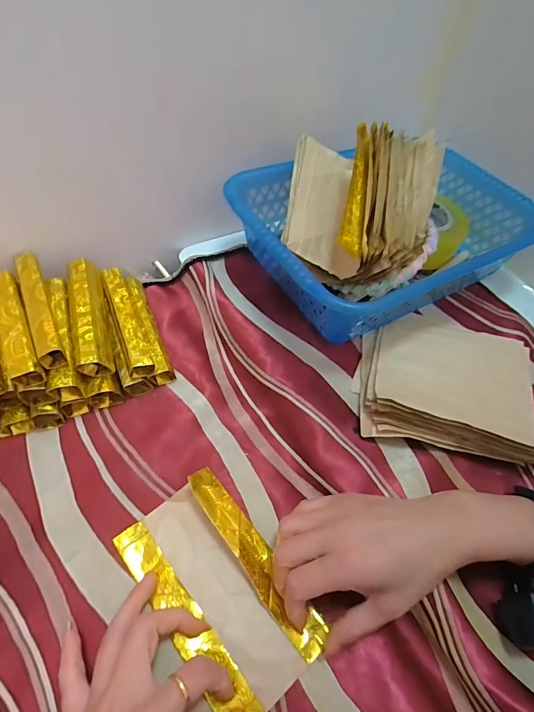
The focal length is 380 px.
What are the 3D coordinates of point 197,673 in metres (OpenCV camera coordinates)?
(-0.039, 0.181, 0.205)

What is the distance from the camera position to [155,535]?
0.283 metres

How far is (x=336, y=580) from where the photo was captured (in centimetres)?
22.2

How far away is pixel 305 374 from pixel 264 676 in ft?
0.775

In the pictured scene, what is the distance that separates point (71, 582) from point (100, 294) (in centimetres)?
24.9

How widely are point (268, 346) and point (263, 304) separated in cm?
5.9

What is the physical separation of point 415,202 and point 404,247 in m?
0.063

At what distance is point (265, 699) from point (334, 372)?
26.1 cm

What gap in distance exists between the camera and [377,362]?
0.371 meters

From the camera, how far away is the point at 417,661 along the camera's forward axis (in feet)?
0.790

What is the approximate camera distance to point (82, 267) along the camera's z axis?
0.388 meters

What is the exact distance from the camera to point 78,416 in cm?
34.3

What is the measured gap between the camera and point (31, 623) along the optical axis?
0.248 meters

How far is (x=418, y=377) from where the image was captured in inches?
14.16

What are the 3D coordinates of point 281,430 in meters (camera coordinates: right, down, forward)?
(0.014, 0.069, 0.340)

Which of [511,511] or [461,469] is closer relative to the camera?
[511,511]

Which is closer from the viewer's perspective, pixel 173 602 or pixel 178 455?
pixel 173 602

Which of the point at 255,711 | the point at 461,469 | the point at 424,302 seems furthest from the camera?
the point at 424,302

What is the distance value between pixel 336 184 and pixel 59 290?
0.303m

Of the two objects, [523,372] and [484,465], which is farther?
[523,372]

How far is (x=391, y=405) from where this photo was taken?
12.19 inches

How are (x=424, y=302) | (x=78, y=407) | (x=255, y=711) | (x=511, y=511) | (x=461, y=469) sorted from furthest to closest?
(x=424, y=302), (x=78, y=407), (x=461, y=469), (x=511, y=511), (x=255, y=711)

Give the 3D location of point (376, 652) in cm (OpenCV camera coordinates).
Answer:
(7.6, 20.6, 24.2)
